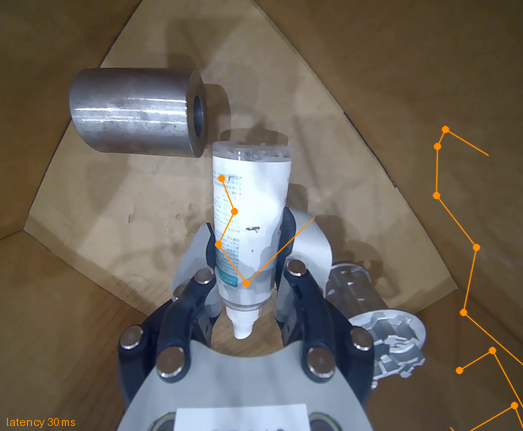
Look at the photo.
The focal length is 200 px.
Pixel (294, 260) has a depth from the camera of 90 mm.
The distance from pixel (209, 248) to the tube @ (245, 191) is 39 mm.
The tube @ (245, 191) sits 88 mm from the camera.
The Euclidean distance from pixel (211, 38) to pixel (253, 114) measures 43 mm.
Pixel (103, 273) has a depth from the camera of 155 mm.
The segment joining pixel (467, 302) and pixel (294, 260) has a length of 167 mm.
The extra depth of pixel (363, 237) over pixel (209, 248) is 38 mm.
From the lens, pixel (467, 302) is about 150 mm away.
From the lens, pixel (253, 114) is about 112 mm away.
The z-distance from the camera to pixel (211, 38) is 98 mm.
